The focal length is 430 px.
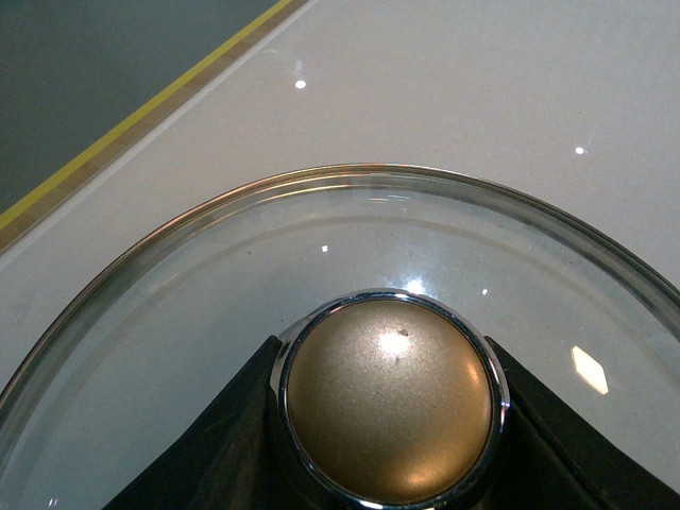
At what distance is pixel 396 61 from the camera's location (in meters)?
0.29

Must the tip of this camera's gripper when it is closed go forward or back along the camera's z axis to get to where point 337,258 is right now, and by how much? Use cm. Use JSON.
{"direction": "forward", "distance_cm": 7.7}

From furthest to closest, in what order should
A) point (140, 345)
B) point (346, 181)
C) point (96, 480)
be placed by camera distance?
1. point (346, 181)
2. point (140, 345)
3. point (96, 480)

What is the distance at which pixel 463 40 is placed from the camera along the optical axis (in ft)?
0.98

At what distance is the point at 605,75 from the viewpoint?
0.27m

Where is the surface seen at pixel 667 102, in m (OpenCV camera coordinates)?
(0.196, -0.095, 0.250)

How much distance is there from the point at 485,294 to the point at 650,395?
0.205 ft

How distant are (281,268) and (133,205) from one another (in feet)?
0.30

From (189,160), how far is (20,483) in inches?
6.29

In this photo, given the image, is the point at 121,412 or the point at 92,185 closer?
the point at 121,412

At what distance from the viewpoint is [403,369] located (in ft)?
0.26

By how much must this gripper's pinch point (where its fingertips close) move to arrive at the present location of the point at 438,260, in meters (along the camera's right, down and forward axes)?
(0.032, -0.022, 0.073)

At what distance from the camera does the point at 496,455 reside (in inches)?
2.82

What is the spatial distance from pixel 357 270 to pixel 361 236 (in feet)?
0.05

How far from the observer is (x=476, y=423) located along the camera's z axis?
2.88 inches

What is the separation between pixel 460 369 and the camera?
0.257ft

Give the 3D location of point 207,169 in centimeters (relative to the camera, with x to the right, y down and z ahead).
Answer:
(-7.0, -4.9, 22.5)

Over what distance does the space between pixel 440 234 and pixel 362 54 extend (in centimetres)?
17.5

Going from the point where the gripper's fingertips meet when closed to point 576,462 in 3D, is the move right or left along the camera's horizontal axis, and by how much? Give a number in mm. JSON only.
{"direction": "right", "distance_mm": 28}

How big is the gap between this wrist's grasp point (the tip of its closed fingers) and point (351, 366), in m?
0.02

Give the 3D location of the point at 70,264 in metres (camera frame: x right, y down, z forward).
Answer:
(-0.121, 0.001, 0.190)

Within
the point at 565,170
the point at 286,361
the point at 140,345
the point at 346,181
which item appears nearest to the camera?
the point at 286,361

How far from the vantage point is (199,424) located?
0.225ft

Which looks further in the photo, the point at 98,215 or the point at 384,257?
the point at 98,215

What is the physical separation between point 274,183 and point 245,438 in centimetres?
13.0

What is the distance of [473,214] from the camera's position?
0.18m
